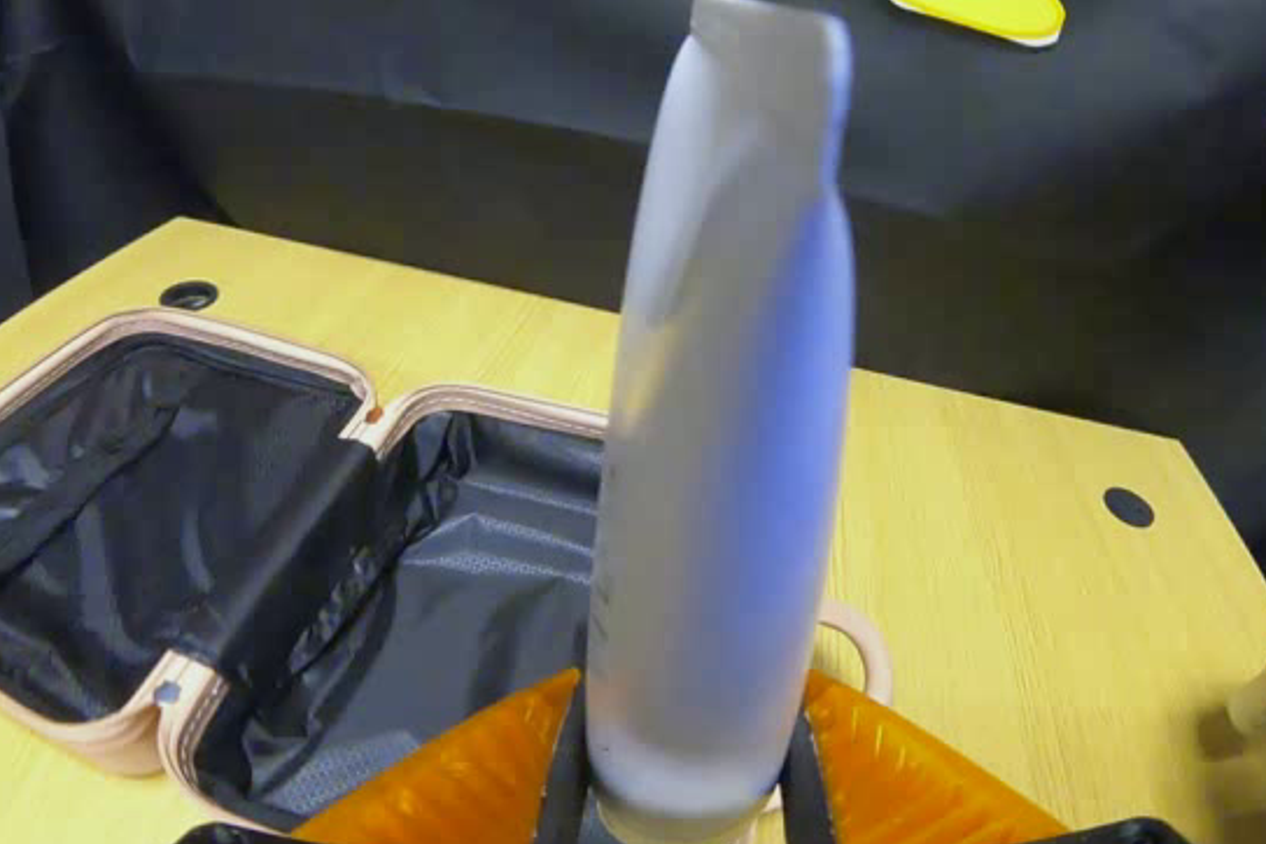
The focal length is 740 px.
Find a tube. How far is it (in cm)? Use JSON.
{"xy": [721, 423], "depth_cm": 8.3}
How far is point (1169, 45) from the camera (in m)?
0.444
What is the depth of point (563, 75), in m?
0.521
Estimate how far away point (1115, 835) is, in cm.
6.3
